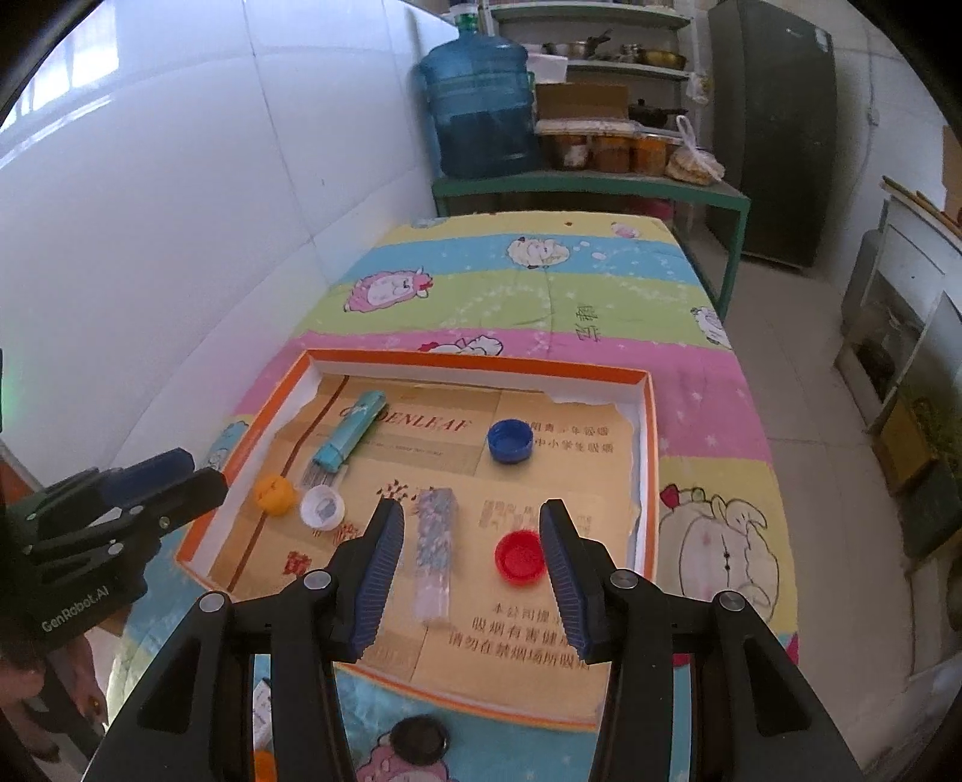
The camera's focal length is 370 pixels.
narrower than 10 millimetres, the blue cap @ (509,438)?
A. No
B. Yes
A.
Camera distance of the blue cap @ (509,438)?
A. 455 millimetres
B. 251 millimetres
B.
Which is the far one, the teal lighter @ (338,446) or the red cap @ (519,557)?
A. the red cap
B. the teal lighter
B.
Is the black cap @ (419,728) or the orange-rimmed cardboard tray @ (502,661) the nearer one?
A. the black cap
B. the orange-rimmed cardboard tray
A.
